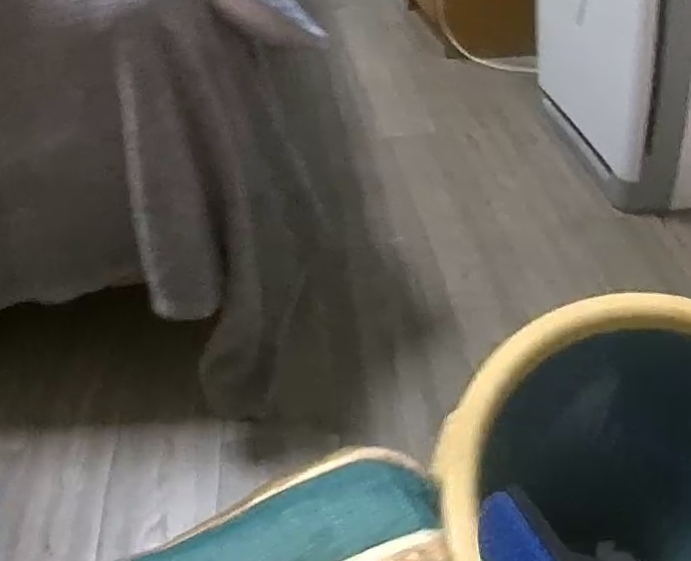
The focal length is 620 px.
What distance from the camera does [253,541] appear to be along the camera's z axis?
27.0cm

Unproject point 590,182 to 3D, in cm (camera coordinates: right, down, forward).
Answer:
(39.7, -16.1, 93.7)

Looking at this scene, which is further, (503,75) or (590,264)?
(503,75)

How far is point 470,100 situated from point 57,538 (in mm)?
1044

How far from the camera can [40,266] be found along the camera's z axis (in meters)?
0.550

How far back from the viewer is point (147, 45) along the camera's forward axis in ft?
1.420

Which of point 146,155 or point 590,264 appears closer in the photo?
point 146,155

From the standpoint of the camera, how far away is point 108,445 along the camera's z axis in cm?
61.3

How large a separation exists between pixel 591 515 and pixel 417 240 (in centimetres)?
48.2

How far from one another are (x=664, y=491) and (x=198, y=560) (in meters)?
0.343

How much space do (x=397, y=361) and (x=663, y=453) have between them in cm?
34.4

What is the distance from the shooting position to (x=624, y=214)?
34.12 inches

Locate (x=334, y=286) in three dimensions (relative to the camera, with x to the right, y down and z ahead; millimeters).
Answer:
(-13, 8, 786)

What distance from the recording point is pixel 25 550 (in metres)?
0.512

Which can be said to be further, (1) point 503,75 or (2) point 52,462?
(1) point 503,75

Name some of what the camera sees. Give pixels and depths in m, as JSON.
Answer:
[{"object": "bin", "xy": [499, 389], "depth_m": 0.308}]

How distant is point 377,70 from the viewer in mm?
1342

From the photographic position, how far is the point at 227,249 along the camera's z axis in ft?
1.814
